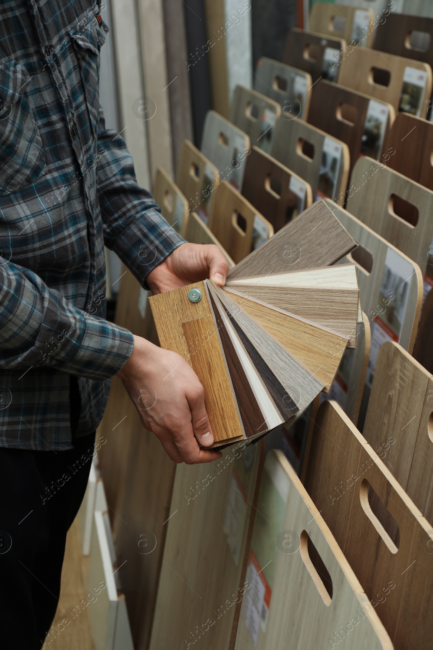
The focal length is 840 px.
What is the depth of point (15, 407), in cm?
95.4
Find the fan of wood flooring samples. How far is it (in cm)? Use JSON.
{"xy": [268, 330], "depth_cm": 95.1}
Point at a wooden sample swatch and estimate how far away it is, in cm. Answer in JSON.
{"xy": [298, 245], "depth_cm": 101.0}
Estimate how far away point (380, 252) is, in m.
1.128
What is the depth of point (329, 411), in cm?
93.8
